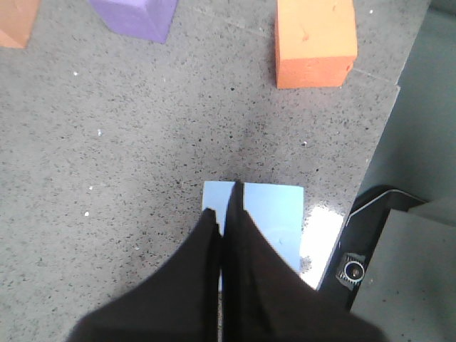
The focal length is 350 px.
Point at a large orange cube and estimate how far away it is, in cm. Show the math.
Pixel: (315, 30)
Edges: (276, 44), (356, 44)
Size in pixels = 356 - 276 = 80 px
True size ≈ 6.1 cm
Distance = focal length × true size / size in pixels = 350 × 6.1 / 80 = 26.7 cm
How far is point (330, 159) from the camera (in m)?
0.315
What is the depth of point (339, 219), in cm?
30.4
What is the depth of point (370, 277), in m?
0.875
